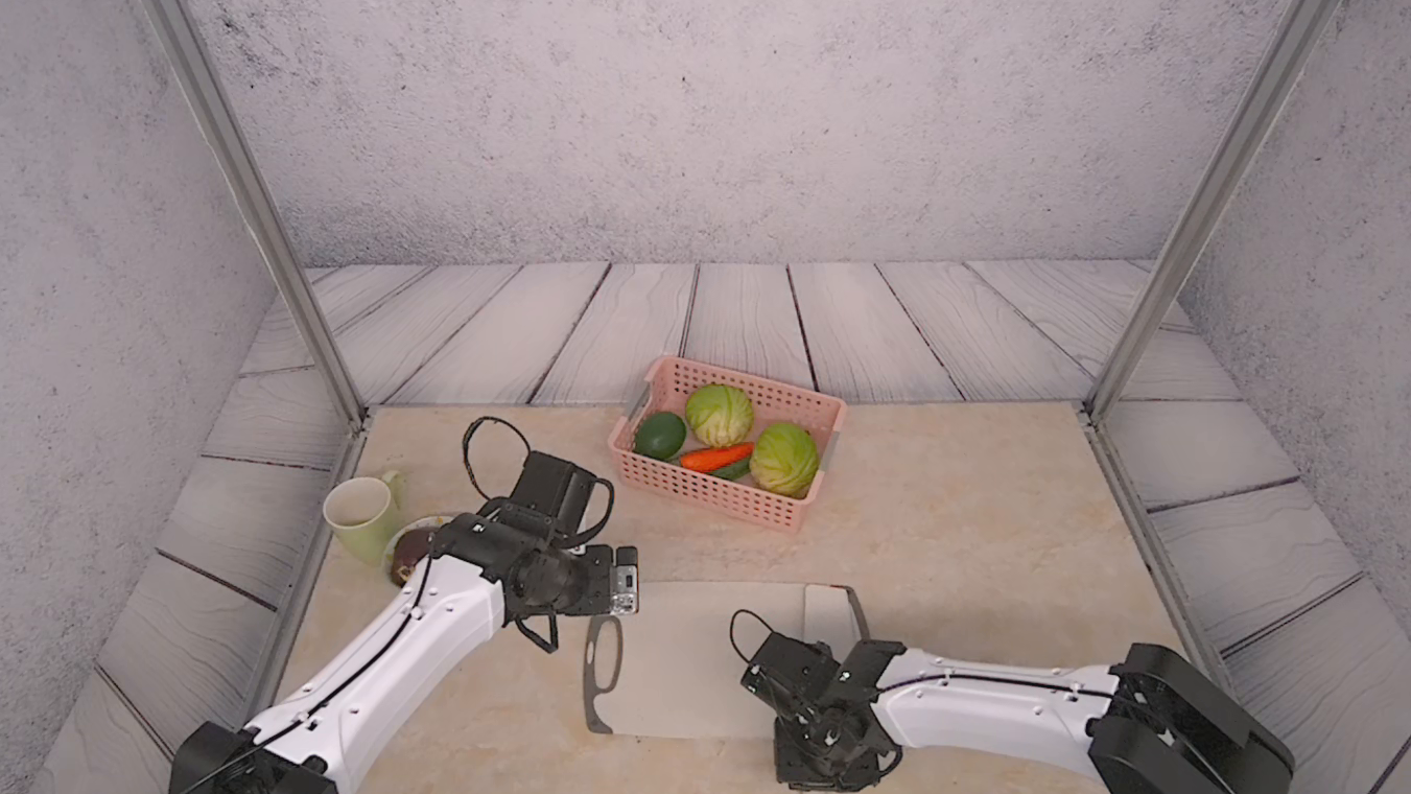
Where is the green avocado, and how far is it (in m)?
(659, 434), 1.144 m
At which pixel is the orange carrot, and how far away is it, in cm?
(703, 462), 112.9 cm
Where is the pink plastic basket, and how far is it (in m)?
(672, 381), 1.221 m
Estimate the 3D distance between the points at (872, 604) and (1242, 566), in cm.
44.9
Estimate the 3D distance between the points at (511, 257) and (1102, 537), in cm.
89.2
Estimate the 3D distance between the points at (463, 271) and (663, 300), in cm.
28.0
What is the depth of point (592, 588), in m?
0.76
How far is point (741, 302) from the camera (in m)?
1.12
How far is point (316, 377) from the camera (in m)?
1.18
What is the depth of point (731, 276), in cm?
109.3
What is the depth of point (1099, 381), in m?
1.23
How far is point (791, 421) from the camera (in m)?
1.19
